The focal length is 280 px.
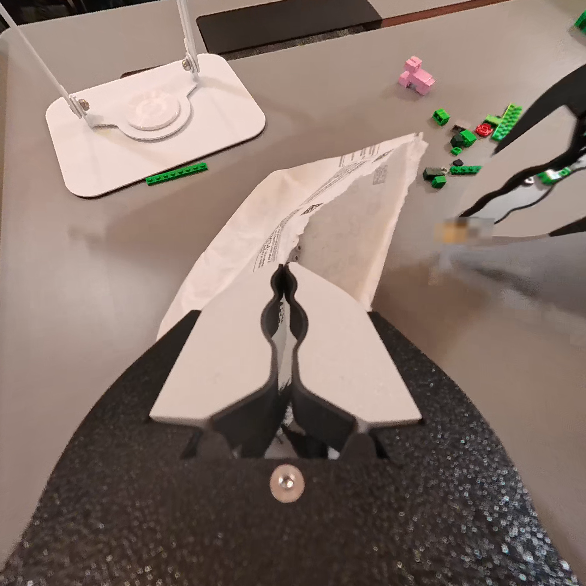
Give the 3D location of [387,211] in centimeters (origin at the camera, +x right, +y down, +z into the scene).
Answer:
(5.4, -4.7, 16.3)

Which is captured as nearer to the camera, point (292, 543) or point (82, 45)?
point (292, 543)

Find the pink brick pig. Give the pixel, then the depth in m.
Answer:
(416, 76), 0.336 m

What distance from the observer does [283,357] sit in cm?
16.0

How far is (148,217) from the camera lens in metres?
0.276

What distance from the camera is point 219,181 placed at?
294mm

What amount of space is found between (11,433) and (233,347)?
0.243m

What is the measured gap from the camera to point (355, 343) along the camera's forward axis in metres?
0.085

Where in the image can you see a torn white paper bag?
(341, 218)

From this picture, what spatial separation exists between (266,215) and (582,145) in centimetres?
22.1

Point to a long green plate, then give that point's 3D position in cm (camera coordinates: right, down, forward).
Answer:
(177, 174), at (-12.2, -12.5, 29.2)

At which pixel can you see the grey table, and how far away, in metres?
(92, 277), 0.252 metres

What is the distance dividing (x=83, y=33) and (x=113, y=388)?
1.832 ft

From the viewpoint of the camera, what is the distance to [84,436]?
0.059 metres

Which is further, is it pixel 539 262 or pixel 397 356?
pixel 539 262

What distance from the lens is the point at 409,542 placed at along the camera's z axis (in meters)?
0.045

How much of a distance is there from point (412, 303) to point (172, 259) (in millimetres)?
220

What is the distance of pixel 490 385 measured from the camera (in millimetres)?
228

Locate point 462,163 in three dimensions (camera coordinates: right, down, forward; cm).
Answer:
(18.0, -13.8, 30.4)

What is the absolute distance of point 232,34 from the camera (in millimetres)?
386

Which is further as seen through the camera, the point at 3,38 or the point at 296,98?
the point at 3,38
